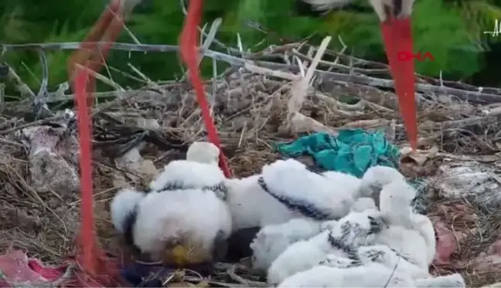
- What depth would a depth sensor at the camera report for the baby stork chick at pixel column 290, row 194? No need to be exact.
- 2.1 meters
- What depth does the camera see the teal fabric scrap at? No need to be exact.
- 2.1 meters
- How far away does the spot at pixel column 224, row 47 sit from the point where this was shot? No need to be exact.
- 2.1 meters
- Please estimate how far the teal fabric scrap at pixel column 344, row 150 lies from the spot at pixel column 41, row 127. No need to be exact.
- 0.4 meters
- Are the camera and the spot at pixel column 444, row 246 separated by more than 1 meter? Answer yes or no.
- Yes
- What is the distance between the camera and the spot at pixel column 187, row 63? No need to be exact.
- 2.1 meters
